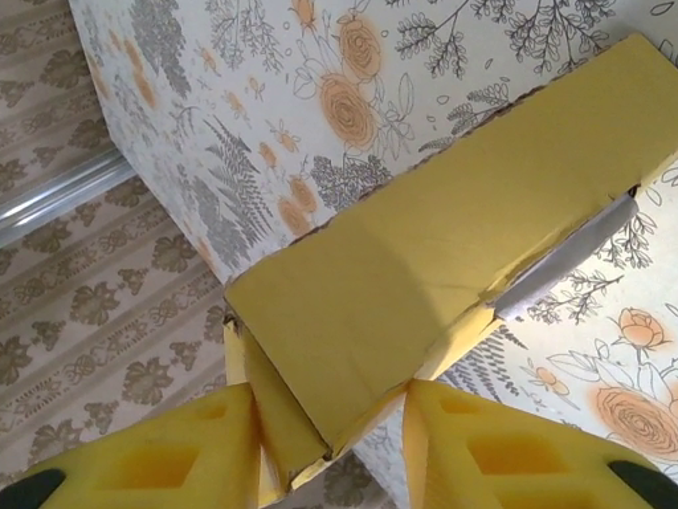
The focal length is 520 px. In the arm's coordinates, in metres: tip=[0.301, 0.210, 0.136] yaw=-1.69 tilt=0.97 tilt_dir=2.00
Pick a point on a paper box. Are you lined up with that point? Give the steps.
Paper box: pixel (384, 294)
Where the gripper would land if it went straight down: (675, 117)
Offset right in the image ≈ -0.006 m
Offset up in the image ≈ 0.015 m (measured parallel to the ground, though from here the point appears below the landing spot)
Image right, in the arm's axes = (cos(yaw), sin(yaw)) = (cos(-1.69), sin(-1.69)) = (-0.119, -0.993)
Image up, in the arm's axes = (-sin(yaw), cos(yaw)) = (0.993, -0.119)
Move = offset right × image right + offset up × image up = -0.006 × (-0.119, -0.993) + 0.015 × (0.993, -0.119) = (0.016, 0.004) m
Target = tip + move = (0.301, 0.210) + (0.016, 0.004) = (0.317, 0.214) m
Length of the move = √(0.016² + 0.004²) = 0.016 m
Lined up (within 0.02 m)? 0.016 < 0.02, so yes
